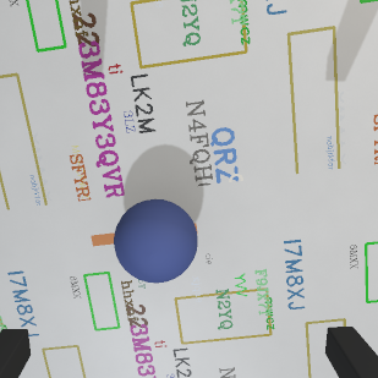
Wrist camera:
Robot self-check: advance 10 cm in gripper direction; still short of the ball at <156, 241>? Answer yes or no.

no

